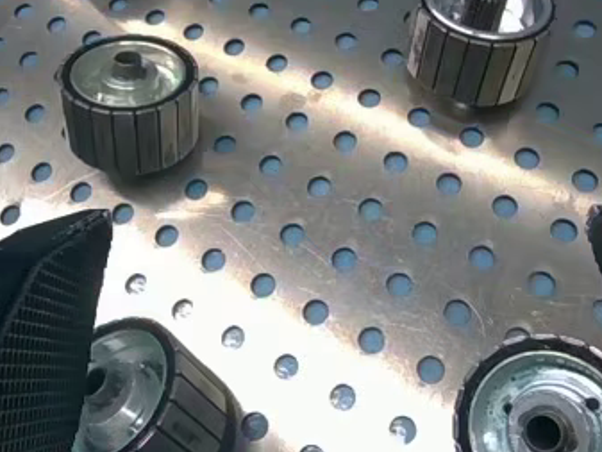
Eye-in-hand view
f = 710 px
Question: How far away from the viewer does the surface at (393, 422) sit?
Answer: Roughly 17.9cm.

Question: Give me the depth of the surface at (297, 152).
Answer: The depth is 21.1cm.

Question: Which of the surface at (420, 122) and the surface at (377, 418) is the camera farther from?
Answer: That's the surface at (420, 122).

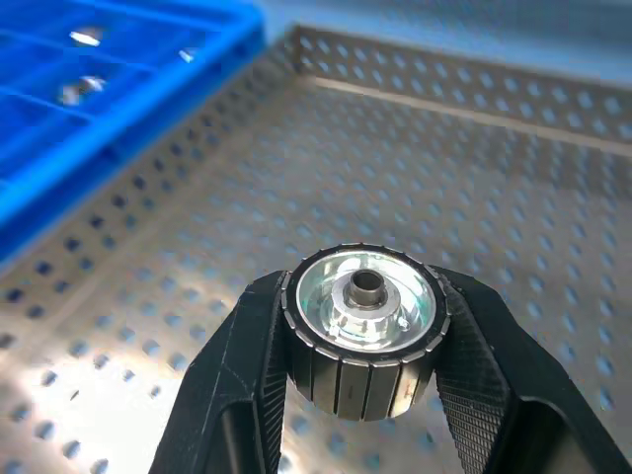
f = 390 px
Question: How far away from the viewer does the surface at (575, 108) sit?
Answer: Roughly 26.6cm.

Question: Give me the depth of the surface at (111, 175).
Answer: The depth is 20.7cm.

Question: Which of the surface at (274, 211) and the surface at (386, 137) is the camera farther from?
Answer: That's the surface at (386, 137).

